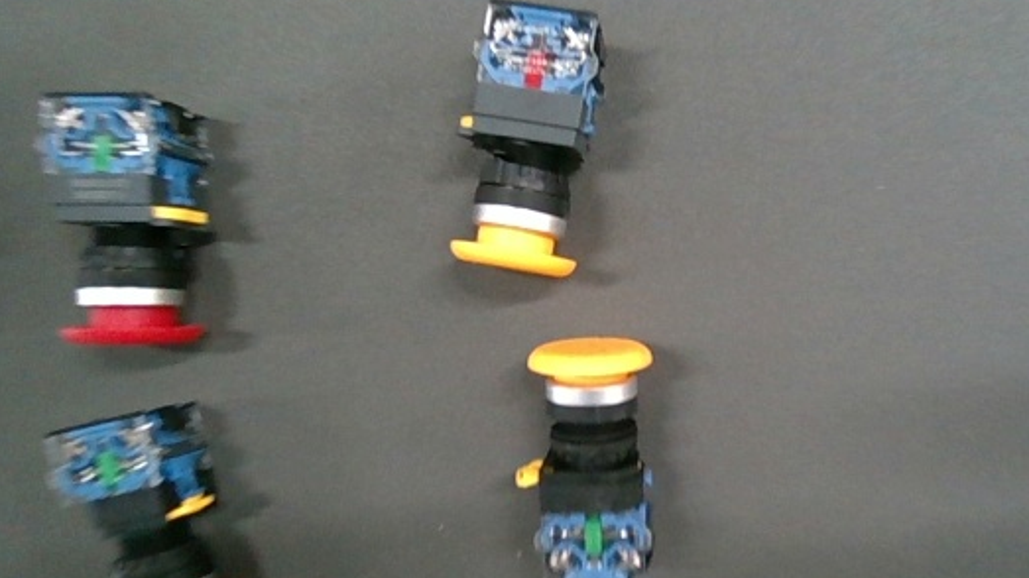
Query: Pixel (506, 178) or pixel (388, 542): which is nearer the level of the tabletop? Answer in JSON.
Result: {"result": "pixel (388, 542)"}
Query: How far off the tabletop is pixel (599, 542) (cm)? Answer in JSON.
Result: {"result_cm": 2.9}
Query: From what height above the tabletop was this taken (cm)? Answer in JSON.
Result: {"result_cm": 25.8}
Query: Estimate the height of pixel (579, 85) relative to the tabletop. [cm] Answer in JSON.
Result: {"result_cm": 2.8}
